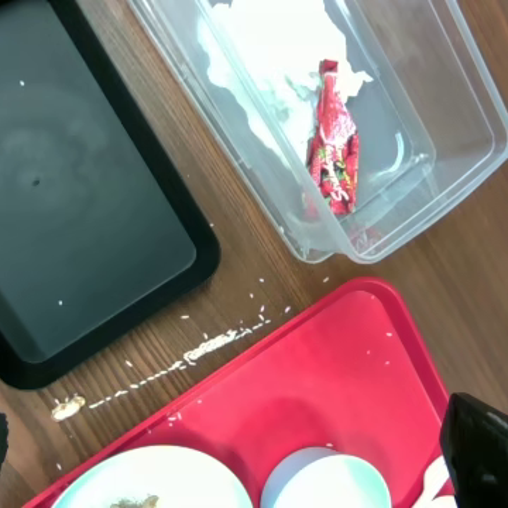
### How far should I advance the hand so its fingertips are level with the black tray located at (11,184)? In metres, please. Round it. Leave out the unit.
0.27

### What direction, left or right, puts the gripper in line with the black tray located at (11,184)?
left

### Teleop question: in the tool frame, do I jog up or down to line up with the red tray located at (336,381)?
down

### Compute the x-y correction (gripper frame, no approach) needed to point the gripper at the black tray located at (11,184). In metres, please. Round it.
left 0.16 / down 0.03

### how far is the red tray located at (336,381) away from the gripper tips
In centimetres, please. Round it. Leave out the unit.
37

